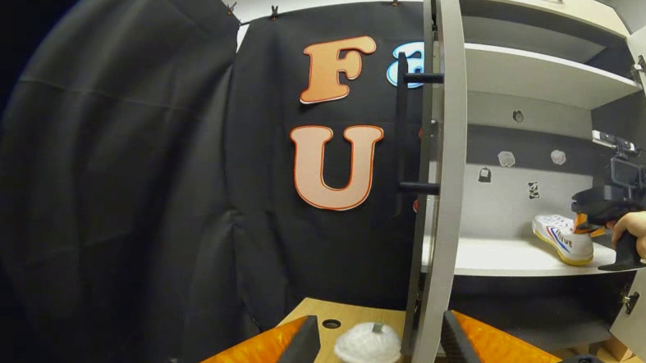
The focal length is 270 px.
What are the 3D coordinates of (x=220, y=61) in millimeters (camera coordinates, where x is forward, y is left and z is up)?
(866, 420, 518)

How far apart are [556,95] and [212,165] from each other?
3.505ft

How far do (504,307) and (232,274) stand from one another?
864 millimetres

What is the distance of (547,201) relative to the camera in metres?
0.496

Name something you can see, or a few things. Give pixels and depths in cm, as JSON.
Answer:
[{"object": "shelf", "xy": [504, 260], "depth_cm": 36.5}, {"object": "small capped cup", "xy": [368, 352], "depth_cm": 40.4}]

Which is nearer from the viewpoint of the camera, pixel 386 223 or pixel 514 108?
pixel 514 108

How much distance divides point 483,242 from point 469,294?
18.9 cm

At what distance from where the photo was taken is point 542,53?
0.475m

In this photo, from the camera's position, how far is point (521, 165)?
0.534 m

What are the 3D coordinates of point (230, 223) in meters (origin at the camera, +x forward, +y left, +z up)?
(0.888, 0.336, -0.161)

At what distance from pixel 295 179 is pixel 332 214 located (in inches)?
7.15

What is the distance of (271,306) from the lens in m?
0.893

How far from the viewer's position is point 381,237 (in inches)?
31.76

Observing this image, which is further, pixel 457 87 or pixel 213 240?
pixel 213 240

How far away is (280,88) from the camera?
921 mm

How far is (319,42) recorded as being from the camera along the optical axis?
89.1cm

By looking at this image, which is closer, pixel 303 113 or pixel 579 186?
pixel 579 186

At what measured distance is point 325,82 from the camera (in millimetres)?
867
